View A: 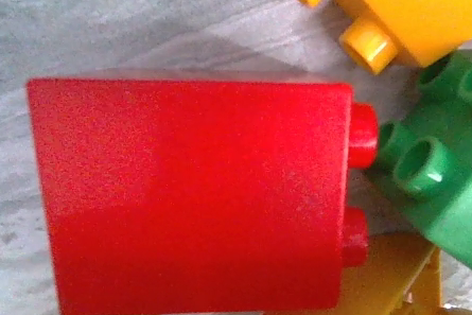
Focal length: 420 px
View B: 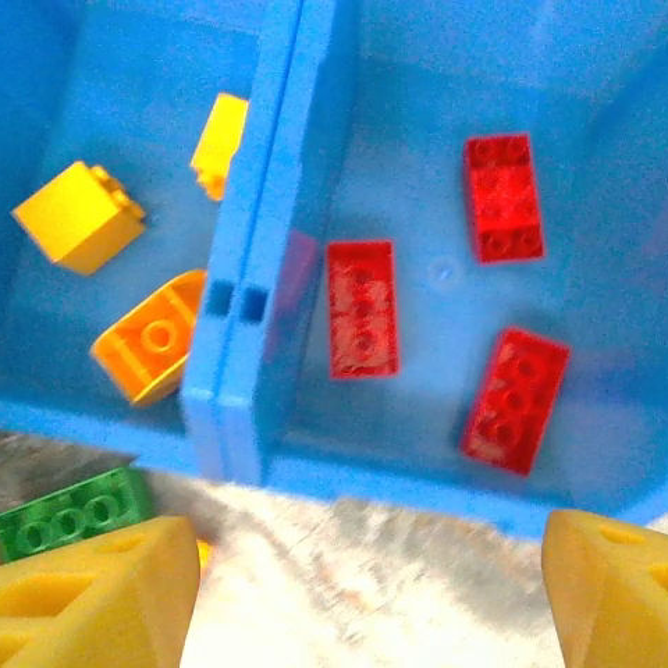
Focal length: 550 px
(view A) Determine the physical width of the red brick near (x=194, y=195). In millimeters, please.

approximately 38 millimetres

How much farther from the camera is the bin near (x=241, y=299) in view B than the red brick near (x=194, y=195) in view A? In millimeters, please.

115 millimetres

